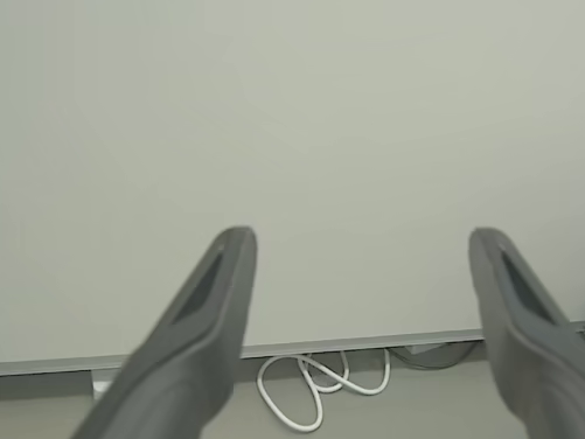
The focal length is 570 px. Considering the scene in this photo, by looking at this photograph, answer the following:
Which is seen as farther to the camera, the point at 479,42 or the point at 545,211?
the point at 545,211

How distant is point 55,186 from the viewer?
69.7cm

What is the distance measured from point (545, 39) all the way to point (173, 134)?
0.46m

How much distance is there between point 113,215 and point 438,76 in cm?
42.3

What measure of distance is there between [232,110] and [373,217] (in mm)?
224

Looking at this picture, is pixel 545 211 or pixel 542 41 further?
pixel 545 211

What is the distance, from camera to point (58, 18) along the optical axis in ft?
2.02

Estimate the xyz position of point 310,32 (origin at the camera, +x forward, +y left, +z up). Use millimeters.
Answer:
(632, -21, 209)

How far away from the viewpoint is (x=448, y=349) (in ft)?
2.95

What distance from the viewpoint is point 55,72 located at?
0.64 m

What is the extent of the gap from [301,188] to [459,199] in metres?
0.21

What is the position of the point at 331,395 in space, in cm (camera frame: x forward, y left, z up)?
(83.6, -5.8, -25.7)

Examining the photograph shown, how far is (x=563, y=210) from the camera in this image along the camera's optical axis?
75.5 cm

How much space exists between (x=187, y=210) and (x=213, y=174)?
5.8 cm

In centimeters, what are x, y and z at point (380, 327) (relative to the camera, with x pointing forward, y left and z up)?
(82.1, -12.9, -15.8)

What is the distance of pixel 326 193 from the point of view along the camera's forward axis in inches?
28.34

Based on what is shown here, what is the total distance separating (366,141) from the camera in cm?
69.3

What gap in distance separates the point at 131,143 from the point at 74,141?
0.06 m

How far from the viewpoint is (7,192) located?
69.7 cm

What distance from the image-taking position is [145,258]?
0.74 metres
